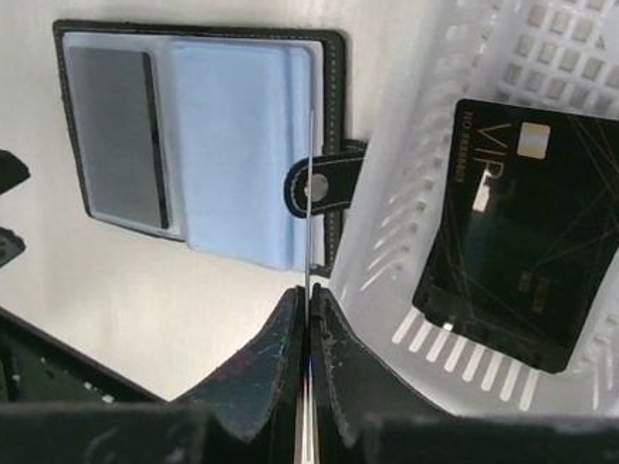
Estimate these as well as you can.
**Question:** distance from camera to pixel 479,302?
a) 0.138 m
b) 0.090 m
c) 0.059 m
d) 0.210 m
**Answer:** d

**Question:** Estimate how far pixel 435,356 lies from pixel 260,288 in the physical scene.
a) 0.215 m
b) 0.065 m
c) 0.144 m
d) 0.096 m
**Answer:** d

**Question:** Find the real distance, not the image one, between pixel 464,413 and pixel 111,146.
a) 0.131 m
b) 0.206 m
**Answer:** b

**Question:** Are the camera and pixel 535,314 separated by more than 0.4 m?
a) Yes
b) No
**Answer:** b

